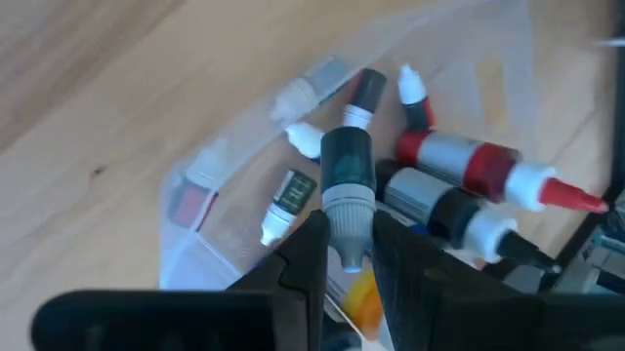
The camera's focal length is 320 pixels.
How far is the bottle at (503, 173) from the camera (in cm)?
19.4
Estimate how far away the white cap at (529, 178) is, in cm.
17.7
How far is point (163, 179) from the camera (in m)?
0.16
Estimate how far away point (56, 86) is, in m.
0.13
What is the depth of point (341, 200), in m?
0.10
